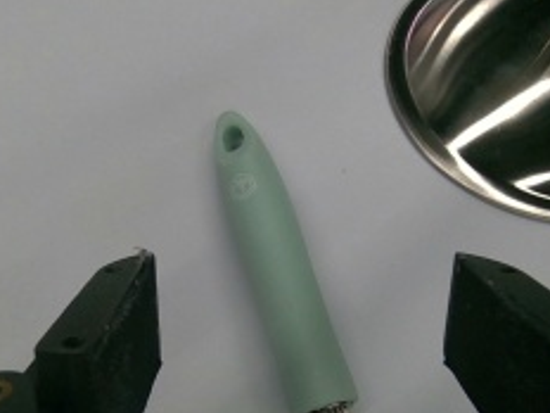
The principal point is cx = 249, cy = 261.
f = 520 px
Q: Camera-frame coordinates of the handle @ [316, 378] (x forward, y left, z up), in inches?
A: [6.3, -0.8, -1.4]
